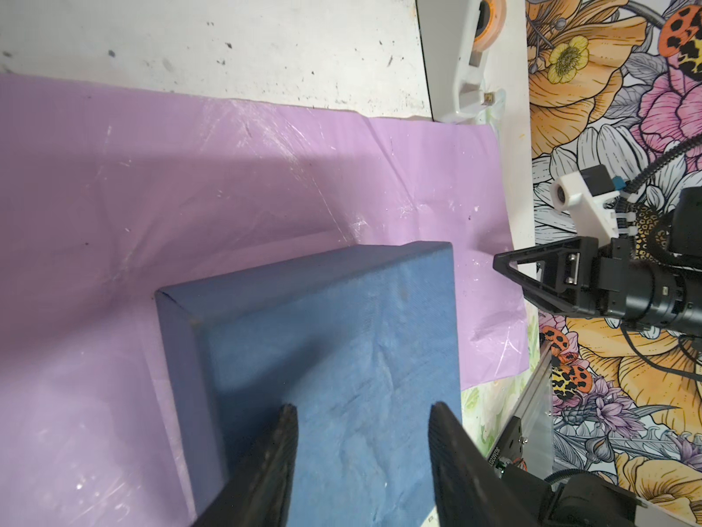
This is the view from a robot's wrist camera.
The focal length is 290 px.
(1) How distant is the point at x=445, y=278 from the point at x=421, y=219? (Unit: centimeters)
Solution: About 12.1 cm apart.
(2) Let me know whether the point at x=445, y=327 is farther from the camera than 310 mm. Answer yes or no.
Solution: No.
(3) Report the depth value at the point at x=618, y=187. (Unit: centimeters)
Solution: The point at x=618, y=187 sits about 29.3 cm away.
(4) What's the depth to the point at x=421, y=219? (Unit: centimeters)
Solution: It's about 27.0 cm away.
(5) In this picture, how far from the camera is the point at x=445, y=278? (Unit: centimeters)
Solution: I'd say 15.9 cm.
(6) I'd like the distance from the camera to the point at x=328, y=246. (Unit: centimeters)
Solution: Somewhere near 20.0 cm.
